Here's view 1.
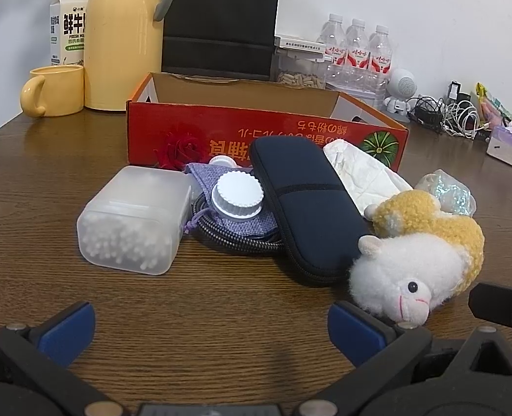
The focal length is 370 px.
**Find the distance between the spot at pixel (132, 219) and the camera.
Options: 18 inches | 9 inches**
9 inches

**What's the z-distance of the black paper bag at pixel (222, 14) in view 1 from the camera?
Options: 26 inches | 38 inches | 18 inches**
26 inches

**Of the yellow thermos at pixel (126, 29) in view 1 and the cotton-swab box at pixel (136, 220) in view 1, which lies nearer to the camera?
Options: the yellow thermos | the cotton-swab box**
the cotton-swab box

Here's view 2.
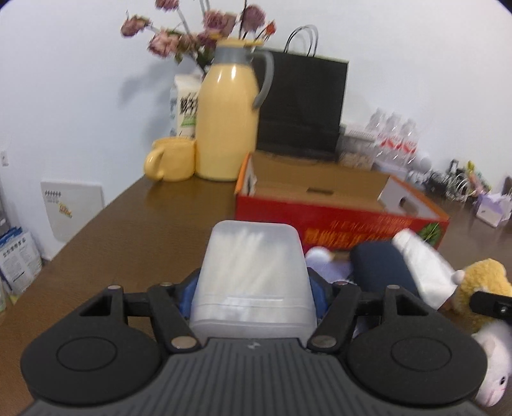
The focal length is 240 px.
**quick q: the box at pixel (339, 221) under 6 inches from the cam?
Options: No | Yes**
No

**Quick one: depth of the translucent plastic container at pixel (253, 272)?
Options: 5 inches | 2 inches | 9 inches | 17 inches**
5 inches

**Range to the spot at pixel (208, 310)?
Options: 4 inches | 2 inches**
4 inches

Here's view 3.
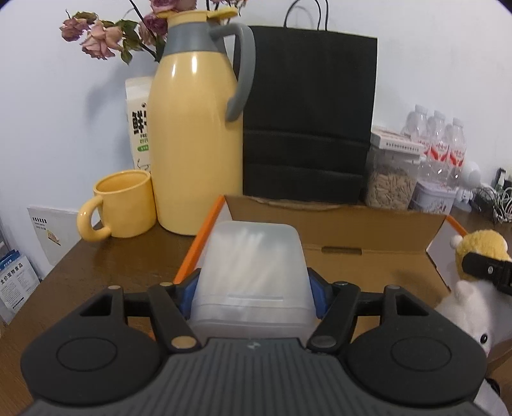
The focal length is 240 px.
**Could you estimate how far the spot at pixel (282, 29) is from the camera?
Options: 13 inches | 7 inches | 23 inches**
13 inches

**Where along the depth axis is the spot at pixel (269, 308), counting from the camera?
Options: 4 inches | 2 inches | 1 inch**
4 inches

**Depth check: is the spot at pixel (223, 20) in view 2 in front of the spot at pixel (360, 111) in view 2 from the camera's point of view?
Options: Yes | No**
Yes

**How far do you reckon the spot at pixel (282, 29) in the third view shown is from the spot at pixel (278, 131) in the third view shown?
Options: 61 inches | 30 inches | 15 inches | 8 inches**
8 inches

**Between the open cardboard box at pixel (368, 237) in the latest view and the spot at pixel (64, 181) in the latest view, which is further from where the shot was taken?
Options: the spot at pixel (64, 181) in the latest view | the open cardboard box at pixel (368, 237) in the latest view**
the spot at pixel (64, 181) in the latest view

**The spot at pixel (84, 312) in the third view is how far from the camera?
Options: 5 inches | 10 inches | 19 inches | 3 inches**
3 inches

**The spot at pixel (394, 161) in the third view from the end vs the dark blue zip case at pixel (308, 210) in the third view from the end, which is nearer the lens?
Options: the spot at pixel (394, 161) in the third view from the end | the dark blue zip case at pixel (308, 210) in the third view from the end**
the dark blue zip case at pixel (308, 210) in the third view from the end

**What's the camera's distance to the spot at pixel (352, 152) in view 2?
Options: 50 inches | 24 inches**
24 inches

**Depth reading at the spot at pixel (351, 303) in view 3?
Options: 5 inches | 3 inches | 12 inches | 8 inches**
3 inches

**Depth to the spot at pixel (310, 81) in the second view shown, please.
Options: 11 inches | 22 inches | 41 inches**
22 inches

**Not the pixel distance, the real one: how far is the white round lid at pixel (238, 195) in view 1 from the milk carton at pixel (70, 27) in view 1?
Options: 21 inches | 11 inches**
21 inches

